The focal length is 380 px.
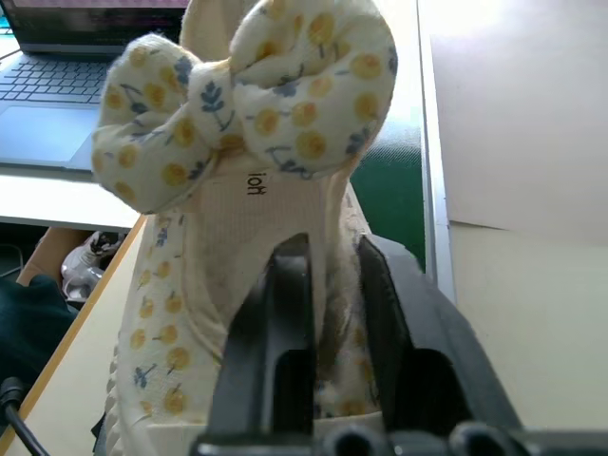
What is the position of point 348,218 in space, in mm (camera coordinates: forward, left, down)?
(113, -14, -3)

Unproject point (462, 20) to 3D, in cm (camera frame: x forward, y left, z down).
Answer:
(38.4, -16.6, -21.7)

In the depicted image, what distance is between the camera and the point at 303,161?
8.3cm

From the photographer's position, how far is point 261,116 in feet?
0.268

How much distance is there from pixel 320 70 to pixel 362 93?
11 millimetres

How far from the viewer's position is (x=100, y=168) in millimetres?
99

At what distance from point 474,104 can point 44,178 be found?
1.390 feet

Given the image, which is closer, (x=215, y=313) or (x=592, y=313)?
(x=215, y=313)

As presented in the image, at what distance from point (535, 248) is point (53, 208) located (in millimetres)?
410

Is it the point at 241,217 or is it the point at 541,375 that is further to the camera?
the point at 541,375

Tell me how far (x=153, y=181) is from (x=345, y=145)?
0.173 ft

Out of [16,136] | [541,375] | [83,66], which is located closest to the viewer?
[541,375]

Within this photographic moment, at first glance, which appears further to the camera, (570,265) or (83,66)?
(83,66)

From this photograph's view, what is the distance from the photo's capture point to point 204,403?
8.7cm

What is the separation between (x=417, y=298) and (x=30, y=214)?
1.358 feet

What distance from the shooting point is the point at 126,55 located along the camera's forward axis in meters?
0.095

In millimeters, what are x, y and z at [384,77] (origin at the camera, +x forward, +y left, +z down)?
(75, -16, -31)

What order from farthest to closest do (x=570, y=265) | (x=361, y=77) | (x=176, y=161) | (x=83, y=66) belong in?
(x=83, y=66) → (x=570, y=265) → (x=176, y=161) → (x=361, y=77)

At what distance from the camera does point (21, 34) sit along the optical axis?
0.536 meters

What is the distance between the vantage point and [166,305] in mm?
104

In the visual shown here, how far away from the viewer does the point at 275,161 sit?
86 millimetres

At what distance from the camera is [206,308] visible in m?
0.102

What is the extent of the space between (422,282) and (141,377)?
0.075 metres
